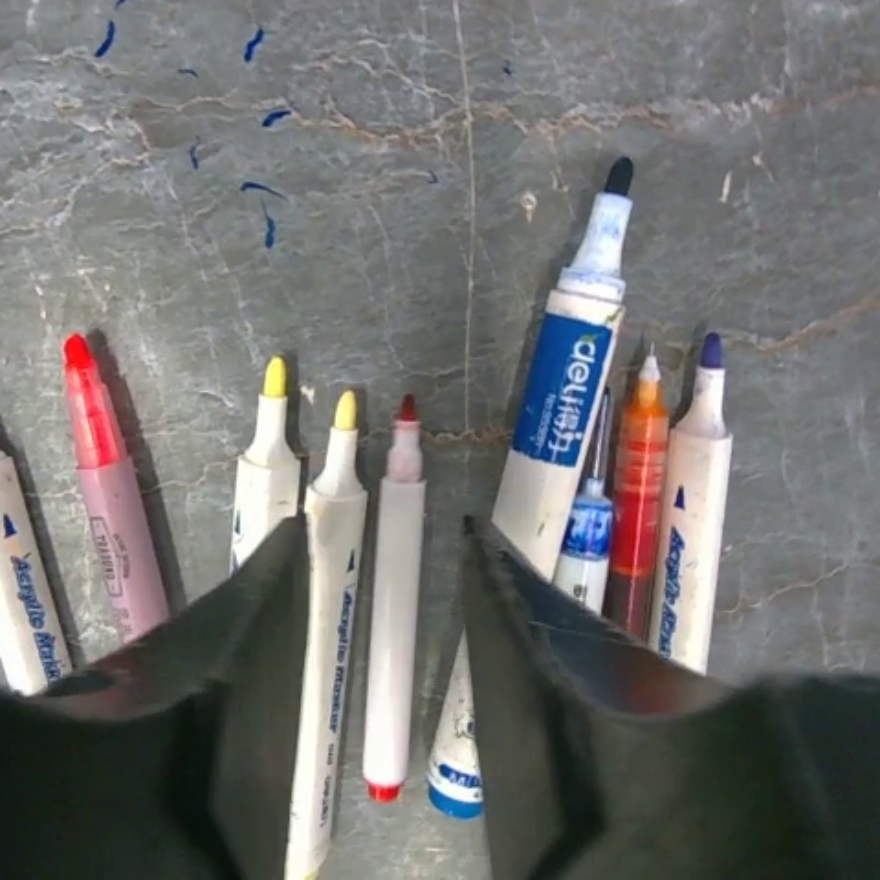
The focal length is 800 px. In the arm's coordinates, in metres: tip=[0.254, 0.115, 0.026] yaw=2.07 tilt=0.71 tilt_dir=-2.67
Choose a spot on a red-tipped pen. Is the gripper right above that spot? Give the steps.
Red-tipped pen: at (396, 569)
Where the gripper would land: (386, 511)
Error right in the picture ≈ 0.002 m
Error up in the picture ≈ -0.013 m
Picture right, in the arm's axes = (cos(yaw), sin(yaw)) = (cos(2.07), sin(2.07)) = (-0.479, 0.878)
Picture up, in the arm's axes = (-sin(yaw), cos(yaw)) = (-0.878, -0.479)
Move = error right × picture right + error up × picture up = 0.002 × (-0.479, 0.878) + (-0.013) × (-0.878, -0.479) = (0.010, 0.008) m
Goal = tip + move = (0.254, 0.115) + (0.010, 0.008) = (0.264, 0.123) m
Distance to move = √(0.010² + 0.008²) = 0.013 m
Lined up (within 0.02 m)? 0.013 < 0.02, so yes
